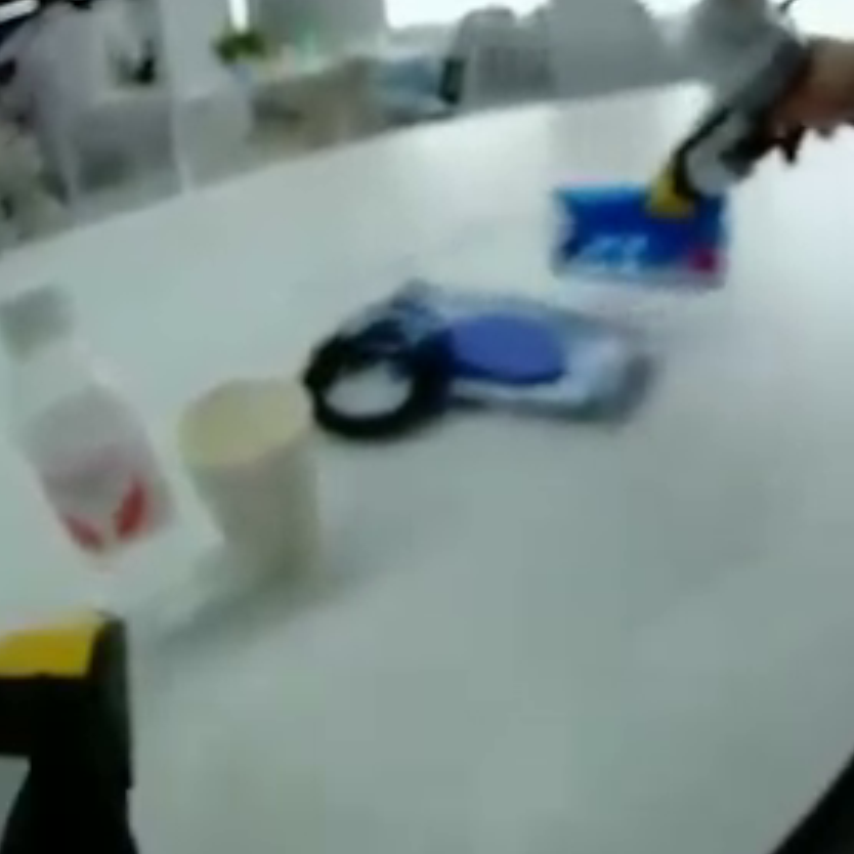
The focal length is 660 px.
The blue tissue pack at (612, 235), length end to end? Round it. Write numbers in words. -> Thirteen centimetres.
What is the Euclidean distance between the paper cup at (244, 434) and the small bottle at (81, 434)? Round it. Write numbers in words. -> Eight centimetres.
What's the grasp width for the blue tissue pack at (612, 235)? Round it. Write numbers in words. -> Seven centimetres.
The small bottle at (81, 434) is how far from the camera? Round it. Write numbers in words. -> Twenty-two centimetres.
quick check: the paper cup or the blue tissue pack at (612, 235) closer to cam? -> The paper cup.
